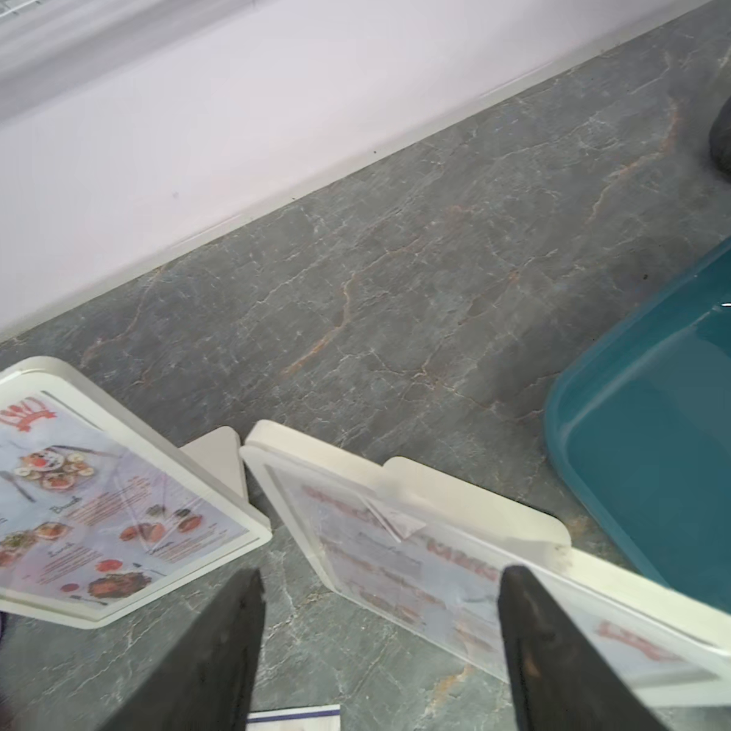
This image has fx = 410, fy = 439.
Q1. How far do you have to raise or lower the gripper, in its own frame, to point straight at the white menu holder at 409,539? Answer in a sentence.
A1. For the arm to point straight at the white menu holder at 409,539, its up/down shift in the tool frame is 3.2 cm down.

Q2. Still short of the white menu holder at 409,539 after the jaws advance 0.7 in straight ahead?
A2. yes

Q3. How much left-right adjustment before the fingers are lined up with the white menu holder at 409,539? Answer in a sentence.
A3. With respect to the gripper tips, the lateral displacement of the white menu holder at 409,539 is 1.4 cm right.

